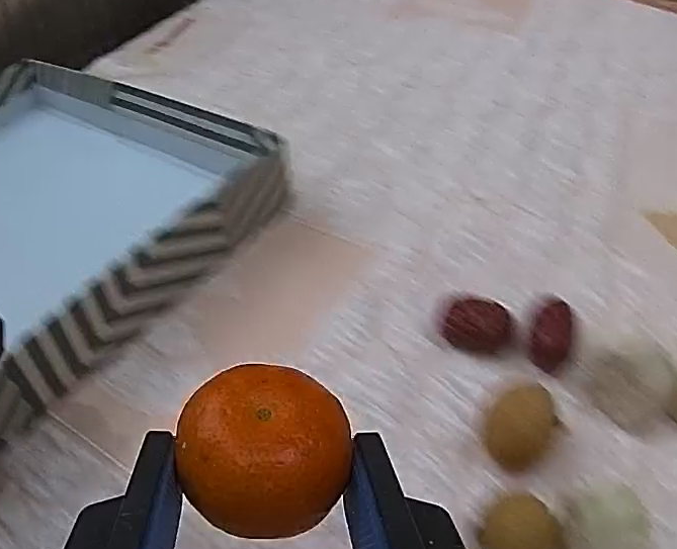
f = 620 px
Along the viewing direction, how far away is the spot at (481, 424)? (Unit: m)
0.199 metres.
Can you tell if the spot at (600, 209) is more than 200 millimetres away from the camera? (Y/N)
Y.
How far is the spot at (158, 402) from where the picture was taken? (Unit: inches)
8.2 inches.
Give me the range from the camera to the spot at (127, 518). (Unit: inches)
3.4 inches.
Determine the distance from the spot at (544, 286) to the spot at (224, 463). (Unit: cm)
17.6 centimetres.
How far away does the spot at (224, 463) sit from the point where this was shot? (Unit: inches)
4.0 inches.
